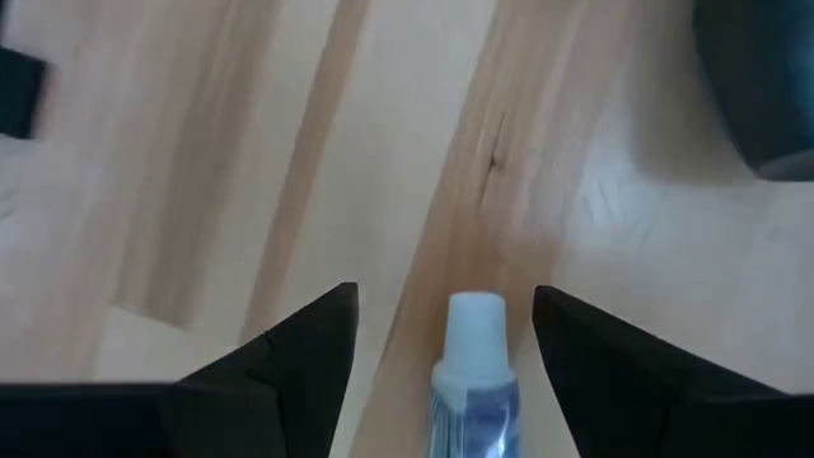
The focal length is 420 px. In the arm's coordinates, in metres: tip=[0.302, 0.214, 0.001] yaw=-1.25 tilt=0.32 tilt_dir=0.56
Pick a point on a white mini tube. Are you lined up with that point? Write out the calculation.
White mini tube: pixel (475, 369)
Going straight down, the gripper lands at: (446, 296)
Error right in the image ~ 0.007 m
Error up in the image ~ -0.017 m
Image right, in the arm's axes = (cos(yaw), sin(yaw)) = (cos(-1.25), sin(-1.25)) = (0.315, -0.949)
Image up, in the arm's axes = (-sin(yaw), cos(yaw)) = (0.949, 0.315)
Move = error right * image right + error up * image up = 0.007 * (0.315, -0.949) + (-0.017) * (0.949, 0.315) = (-0.014, -0.012) m
New position = tip + move = (0.302, 0.214) + (-0.014, -0.012) = (0.288, 0.202) m
Distance to move = sqrt((-0.014)**2 + (-0.012)**2) = 0.018 m
Lined up (within 0.02 m)? 0.018 < 0.02, so yes
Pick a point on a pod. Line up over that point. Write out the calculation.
Pod: pixel (763, 88)
Going straight down, the gripper lands at: (446, 296)
Error right in the image ~ 0.069 m
Error up in the image ~ 0.052 m
Image right, in the arm's axes = (cos(yaw), sin(yaw)) = (cos(-1.25), sin(-1.25)) = (0.315, -0.949)
Image up, in the arm's axes = (-sin(yaw), cos(yaw)) = (0.949, 0.315)
Move = error right * image right + error up * image up = 0.069 * (0.315, -0.949) + 0.052 * (0.949, 0.315) = (0.071, -0.049) m
New position = tip + move = (0.302, 0.214) + (0.071, -0.049) = (0.373, 0.165) m
Distance to move = sqrt(0.071**2 + (-0.049)**2) = 0.086 m
Lined up before the move (within 0.02 m)? 0.086 >= 0.02, so no
